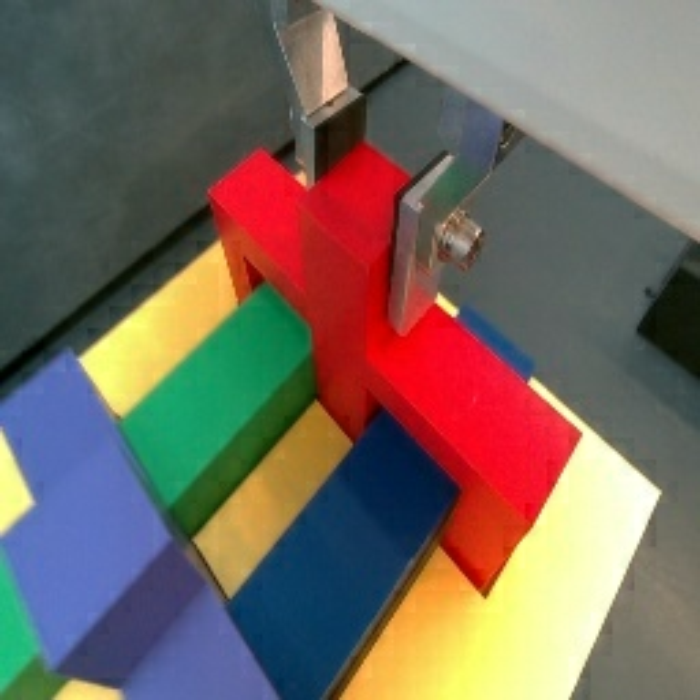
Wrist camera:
Less than 10 cm between the lens and the surface at <520, 272>?

No.

Is the surface at <200, 627> nearer than 20 cm to the camera or not?

Yes.

How much distance separates the camera from the surface at <578, 572>?

16.7 cm.

Along the viewing direction, how far away is the surface at <138, 458>?

15.9 cm.

What's the depth to the surface at <228, 477>?

17.5 cm.

What distance is the surface at <433, 572> from the camera at?

16.9 cm.

Along the viewing direction, how far away is the surface at <416, 575>?

16.3 cm.

